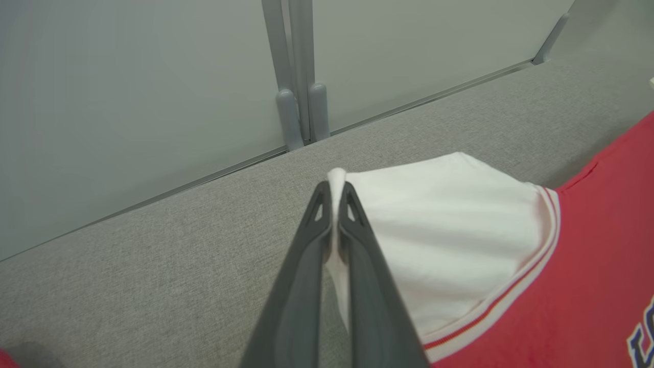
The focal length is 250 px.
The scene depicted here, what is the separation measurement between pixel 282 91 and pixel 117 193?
404 millimetres

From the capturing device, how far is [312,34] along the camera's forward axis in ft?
1.47

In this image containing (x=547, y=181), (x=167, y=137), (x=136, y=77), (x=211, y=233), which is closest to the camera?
(x=211, y=233)

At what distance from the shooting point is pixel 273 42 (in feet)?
1.43

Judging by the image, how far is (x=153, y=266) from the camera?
184 millimetres

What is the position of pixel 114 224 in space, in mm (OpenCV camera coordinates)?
(-190, 43, 217)

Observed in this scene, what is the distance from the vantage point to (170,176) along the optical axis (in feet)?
1.77

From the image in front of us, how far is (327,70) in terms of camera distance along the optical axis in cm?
51.8

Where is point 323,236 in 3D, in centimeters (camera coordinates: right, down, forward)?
(-0.1, 1.9, 7.8)

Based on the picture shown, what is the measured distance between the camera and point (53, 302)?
168 millimetres

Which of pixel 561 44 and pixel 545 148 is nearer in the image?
pixel 545 148

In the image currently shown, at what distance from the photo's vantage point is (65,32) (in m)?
0.29

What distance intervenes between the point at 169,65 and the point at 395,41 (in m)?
0.44

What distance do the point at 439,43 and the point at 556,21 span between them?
54.1cm

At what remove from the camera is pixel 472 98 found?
1.067ft

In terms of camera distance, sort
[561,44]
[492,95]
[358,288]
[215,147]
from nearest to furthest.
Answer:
[358,288], [492,95], [215,147], [561,44]

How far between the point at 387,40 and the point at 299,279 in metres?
0.57

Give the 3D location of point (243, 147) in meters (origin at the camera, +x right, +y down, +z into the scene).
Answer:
(-0.191, -0.066, 0.581)

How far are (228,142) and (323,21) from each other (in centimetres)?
31.2

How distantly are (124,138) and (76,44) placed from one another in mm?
167

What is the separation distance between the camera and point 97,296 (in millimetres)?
170

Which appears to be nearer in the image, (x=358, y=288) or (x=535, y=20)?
(x=358, y=288)

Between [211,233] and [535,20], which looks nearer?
[211,233]
